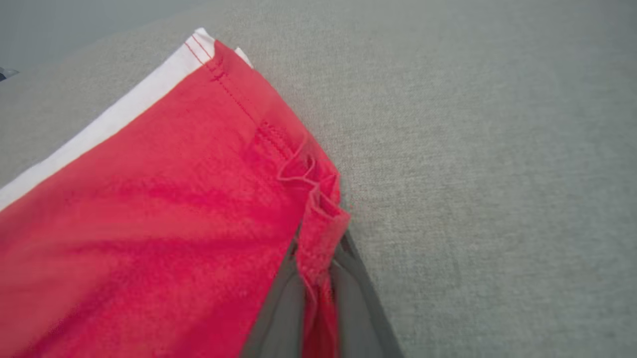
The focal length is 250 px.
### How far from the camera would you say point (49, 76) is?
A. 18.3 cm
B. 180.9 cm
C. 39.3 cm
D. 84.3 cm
A

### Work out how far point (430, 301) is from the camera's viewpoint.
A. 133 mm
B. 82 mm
B

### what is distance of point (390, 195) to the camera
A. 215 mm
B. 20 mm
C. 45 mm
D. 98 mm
D

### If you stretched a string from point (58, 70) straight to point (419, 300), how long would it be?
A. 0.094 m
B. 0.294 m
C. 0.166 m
B

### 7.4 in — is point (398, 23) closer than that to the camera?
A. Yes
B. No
A

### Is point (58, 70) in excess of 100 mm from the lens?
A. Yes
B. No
A

